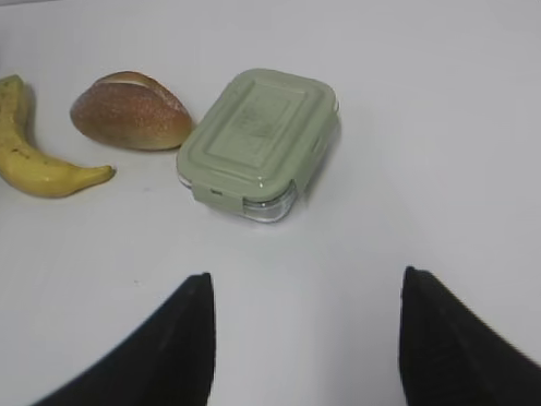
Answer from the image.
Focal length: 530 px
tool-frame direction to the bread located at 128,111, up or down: down
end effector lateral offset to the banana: 0.23 m to the left
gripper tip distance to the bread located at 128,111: 0.41 m
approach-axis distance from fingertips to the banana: 0.35 m
